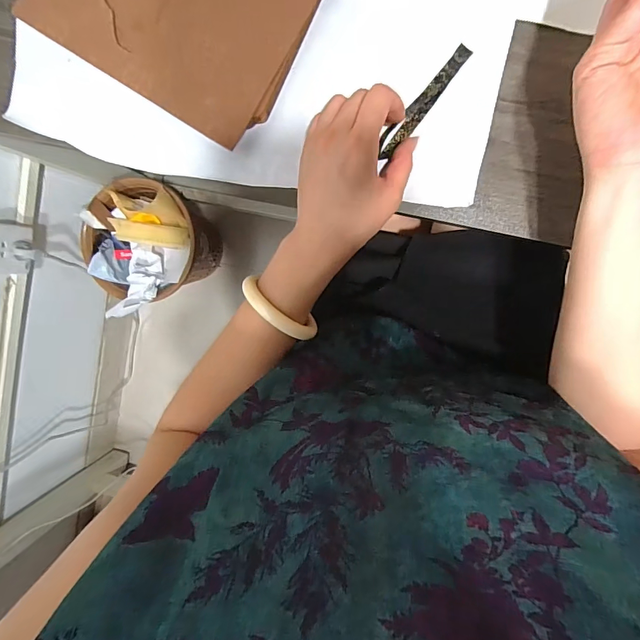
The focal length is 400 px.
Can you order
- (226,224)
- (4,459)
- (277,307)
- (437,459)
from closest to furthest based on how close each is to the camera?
1. (437,459)
2. (277,307)
3. (4,459)
4. (226,224)

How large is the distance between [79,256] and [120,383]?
0.403 meters

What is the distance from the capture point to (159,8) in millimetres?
348

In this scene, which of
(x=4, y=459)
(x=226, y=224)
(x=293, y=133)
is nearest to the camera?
(x=293, y=133)

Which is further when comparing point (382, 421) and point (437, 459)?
point (382, 421)

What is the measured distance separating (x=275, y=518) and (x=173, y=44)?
392mm

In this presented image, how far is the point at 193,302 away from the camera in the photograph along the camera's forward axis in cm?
123.4

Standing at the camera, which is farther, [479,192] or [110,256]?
[110,256]

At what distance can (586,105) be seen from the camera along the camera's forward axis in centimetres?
25.0

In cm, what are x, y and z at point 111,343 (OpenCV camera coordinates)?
(-56.6, 6.3, 107.6)

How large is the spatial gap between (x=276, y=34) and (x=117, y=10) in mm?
145

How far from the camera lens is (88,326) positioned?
985 millimetres

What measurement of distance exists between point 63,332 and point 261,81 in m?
0.814

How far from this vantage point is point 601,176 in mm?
253

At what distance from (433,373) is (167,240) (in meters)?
0.712

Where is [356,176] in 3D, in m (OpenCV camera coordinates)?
(0.027, -0.106, 0.293)

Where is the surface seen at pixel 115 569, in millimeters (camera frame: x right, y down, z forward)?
(-97, 118, 187)

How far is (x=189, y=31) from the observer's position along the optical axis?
34.9cm

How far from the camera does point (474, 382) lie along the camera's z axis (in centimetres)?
33.1

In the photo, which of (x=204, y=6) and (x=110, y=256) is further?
(x=110, y=256)

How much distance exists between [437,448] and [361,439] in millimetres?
47

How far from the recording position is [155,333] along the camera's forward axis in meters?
1.193

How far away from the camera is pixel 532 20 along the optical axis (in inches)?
12.73
